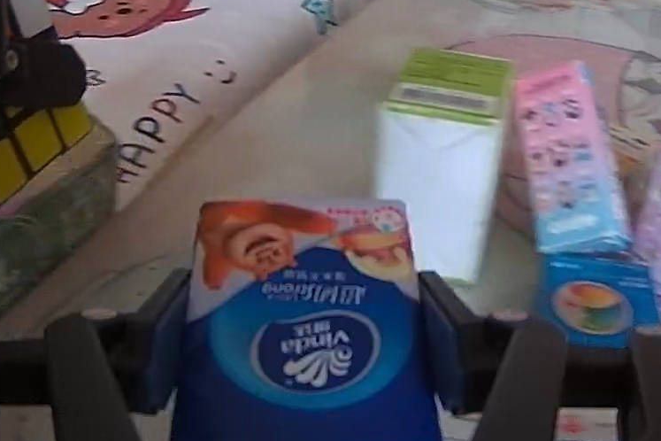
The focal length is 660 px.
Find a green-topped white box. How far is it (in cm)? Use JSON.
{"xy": [441, 157], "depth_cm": 23.8}
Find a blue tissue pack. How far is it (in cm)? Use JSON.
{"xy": [304, 343], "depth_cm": 10.5}
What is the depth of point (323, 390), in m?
0.099
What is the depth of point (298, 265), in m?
0.118
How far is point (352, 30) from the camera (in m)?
0.536
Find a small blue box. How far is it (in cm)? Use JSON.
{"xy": [596, 298], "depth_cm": 22.0}
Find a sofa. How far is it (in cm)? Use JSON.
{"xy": [154, 6], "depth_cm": 84.9}
